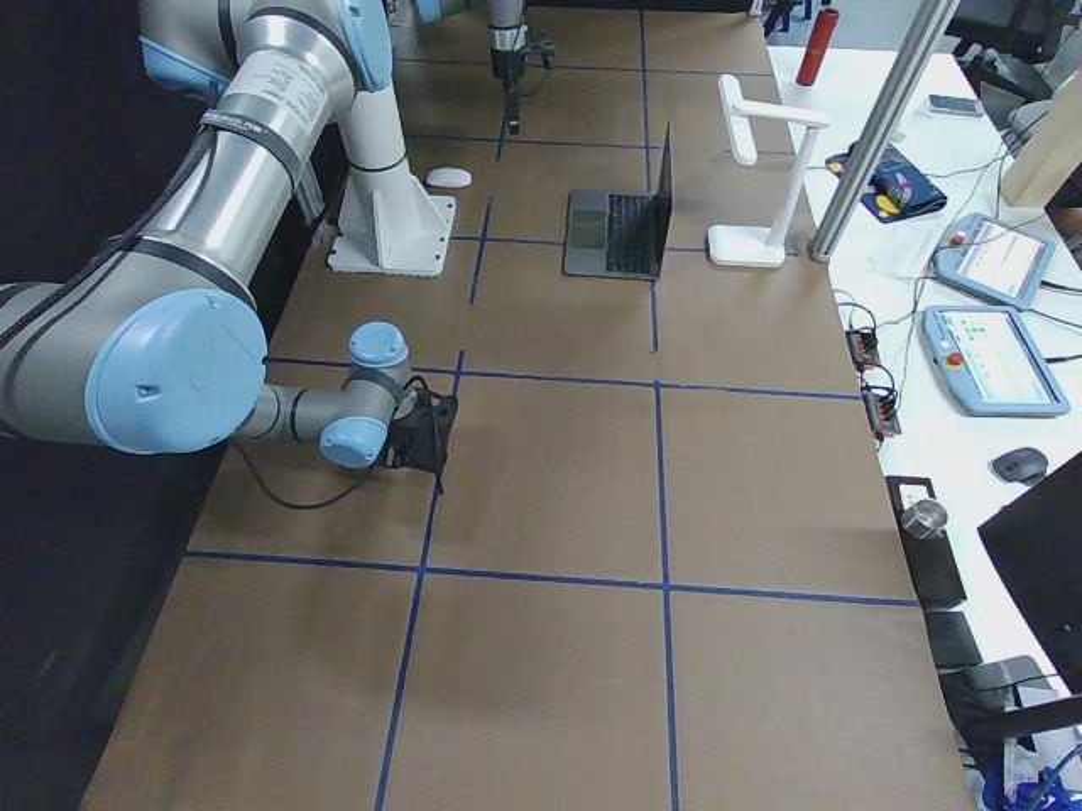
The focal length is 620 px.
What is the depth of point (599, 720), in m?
0.898
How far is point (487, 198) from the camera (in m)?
1.569
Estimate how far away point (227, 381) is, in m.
0.454
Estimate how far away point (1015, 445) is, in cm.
126.2
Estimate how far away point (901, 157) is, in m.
1.781
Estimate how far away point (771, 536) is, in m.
1.059
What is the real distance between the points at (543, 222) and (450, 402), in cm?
69.2
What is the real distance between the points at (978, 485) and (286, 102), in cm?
134.2
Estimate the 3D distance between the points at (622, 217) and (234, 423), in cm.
122.4
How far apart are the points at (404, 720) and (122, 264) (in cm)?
73.5
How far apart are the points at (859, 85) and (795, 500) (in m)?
1.669
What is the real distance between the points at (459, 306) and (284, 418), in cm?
60.6
